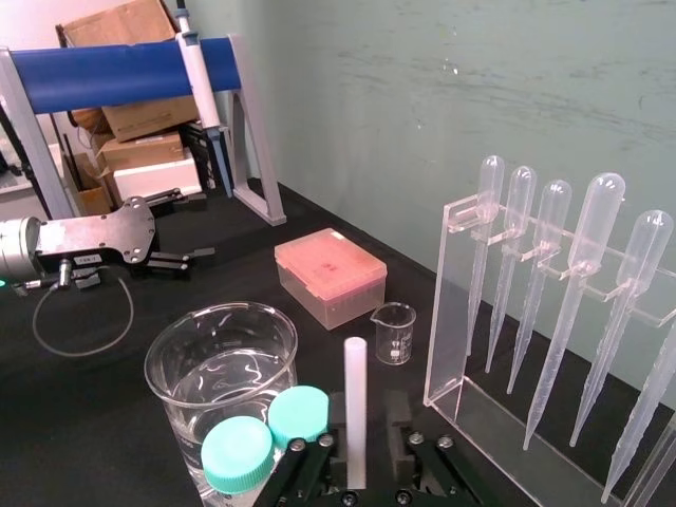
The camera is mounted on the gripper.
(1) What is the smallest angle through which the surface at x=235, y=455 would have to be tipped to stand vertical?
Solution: approx. 88°
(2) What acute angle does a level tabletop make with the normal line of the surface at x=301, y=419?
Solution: approx. 87°
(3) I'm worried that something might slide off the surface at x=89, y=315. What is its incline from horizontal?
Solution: approx. 0°
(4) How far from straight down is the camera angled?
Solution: approx. 60°
